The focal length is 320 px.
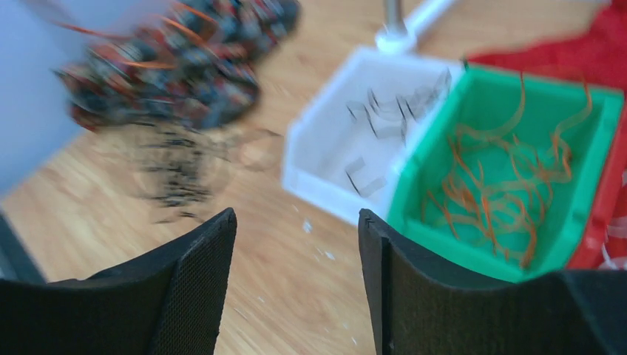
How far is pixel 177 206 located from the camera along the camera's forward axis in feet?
1.324

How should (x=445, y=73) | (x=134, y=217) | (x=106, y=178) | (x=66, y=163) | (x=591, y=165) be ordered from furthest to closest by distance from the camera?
(x=66, y=163) > (x=106, y=178) > (x=134, y=217) > (x=445, y=73) > (x=591, y=165)

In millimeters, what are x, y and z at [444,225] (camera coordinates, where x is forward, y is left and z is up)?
(296, -125, -47)

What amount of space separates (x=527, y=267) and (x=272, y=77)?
1.379ft

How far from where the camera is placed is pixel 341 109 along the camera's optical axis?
1.192 feet

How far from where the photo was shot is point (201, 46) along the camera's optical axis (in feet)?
1.627

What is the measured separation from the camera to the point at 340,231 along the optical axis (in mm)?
327

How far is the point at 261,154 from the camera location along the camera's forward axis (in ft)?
1.375

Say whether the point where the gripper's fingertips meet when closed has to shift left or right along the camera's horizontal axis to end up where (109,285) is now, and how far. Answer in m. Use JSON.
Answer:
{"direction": "left", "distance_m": 0.032}

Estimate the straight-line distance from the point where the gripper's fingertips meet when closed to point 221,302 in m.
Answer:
0.049

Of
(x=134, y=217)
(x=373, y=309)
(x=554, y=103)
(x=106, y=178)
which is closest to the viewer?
(x=373, y=309)

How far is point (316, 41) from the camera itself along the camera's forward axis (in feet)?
1.763

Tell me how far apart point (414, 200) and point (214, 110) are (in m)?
0.321

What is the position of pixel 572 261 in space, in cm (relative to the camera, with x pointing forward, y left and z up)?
(20.1, -16.8, -5.5)

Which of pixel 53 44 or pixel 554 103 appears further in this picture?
pixel 53 44

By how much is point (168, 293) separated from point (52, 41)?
64.1 cm

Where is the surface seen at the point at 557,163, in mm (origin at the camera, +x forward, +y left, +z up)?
(276, -217, 10)

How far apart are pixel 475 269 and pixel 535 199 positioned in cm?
9.9

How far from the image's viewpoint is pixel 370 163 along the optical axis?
363mm

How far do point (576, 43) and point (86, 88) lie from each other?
65.3 centimetres

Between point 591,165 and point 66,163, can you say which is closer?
point 591,165

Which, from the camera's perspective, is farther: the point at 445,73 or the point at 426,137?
the point at 445,73

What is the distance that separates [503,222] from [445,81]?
0.142 meters

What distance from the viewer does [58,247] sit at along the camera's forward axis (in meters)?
0.416

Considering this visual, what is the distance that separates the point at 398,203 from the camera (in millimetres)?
263

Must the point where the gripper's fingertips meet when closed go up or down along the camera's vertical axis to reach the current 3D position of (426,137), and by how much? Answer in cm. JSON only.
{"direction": "up", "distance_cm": 5.2}

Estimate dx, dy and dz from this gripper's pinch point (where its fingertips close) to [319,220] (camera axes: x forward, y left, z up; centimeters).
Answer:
(19.2, -1.6, -2.9)
